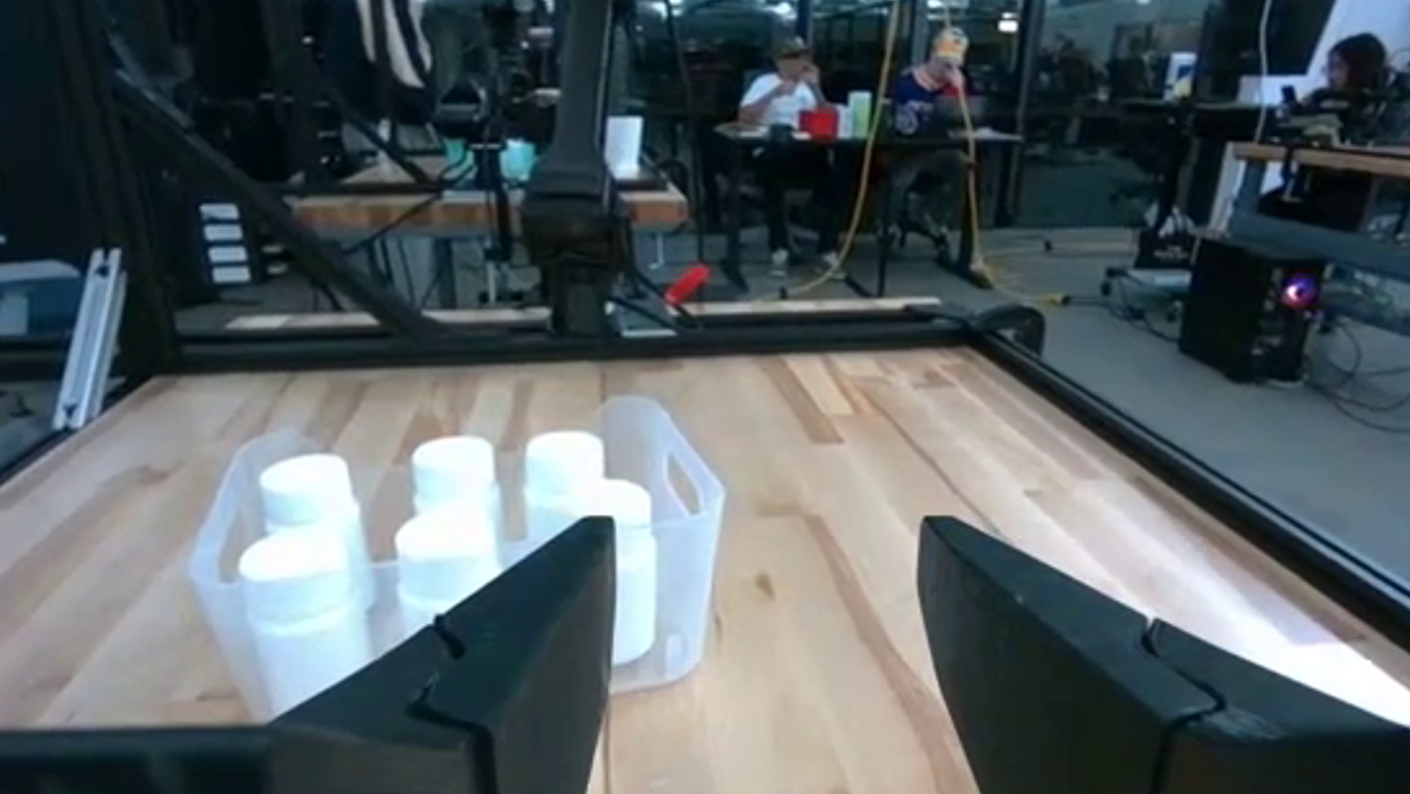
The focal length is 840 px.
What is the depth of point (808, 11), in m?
4.034
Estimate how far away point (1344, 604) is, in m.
0.405
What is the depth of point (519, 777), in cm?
6.5
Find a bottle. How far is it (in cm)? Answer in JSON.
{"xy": [308, 617], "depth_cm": 28.3}
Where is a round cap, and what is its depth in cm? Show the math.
Pixel: (308, 496)
Opposite edges: (300, 456), (313, 522)
Span in the image = sqrt((313 - 300)^2 + (522 - 456)^2) = 67 px
True span: about 2.5 cm
Depth = focal length * true span / span in the image = 840 * 2.5 / 67 = 31.3 cm
